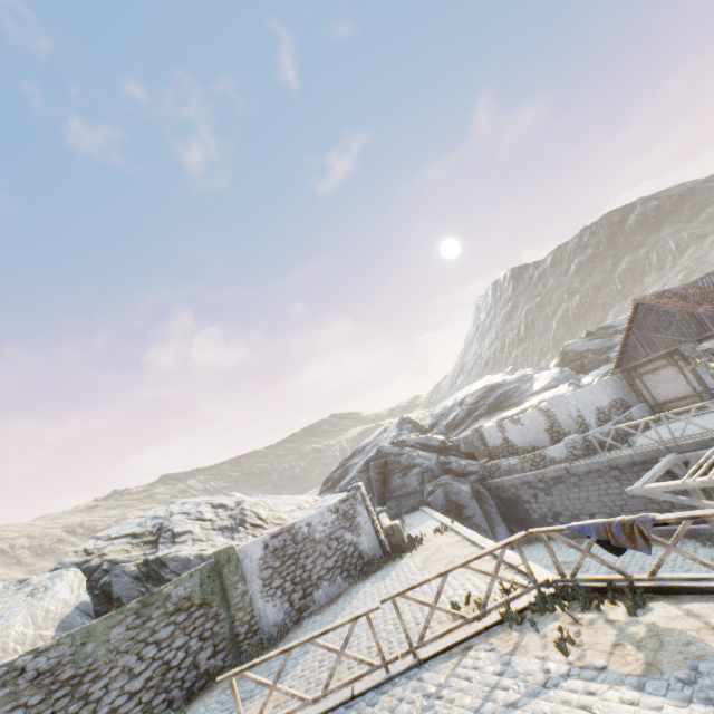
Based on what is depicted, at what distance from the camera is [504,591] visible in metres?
8.05

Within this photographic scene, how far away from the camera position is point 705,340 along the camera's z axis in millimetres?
16859

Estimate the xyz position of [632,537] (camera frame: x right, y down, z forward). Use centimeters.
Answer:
(490, 321, 636)

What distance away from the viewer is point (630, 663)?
497 cm

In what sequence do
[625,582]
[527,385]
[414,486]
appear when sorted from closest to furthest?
[625,582], [414,486], [527,385]

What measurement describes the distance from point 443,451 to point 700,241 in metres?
94.4

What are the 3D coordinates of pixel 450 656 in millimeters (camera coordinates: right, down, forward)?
(1782, 5729, 6828)

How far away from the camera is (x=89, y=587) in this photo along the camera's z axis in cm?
1516

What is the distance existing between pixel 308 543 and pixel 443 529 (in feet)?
18.7

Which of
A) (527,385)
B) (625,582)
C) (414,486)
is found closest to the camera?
(625,582)

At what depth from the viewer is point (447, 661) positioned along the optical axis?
673cm

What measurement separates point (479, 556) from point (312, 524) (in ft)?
26.2

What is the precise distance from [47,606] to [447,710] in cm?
1314

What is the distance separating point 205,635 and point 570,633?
10084 millimetres

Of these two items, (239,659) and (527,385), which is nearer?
(239,659)

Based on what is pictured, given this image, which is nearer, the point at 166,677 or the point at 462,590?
the point at 462,590

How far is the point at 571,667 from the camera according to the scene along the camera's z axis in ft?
17.5

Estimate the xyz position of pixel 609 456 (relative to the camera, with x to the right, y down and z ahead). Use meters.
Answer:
(11.18, 4.42, 15.79)

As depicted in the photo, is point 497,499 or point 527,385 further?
point 527,385

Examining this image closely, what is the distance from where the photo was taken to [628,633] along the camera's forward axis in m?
5.52

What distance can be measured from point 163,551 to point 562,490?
741 inches

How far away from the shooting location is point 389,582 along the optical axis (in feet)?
39.6

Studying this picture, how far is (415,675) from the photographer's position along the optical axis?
22.0 ft
